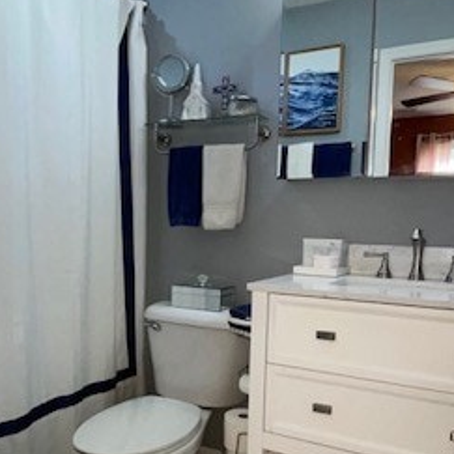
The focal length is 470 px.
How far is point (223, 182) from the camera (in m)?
1.832
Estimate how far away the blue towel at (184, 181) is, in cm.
190.9
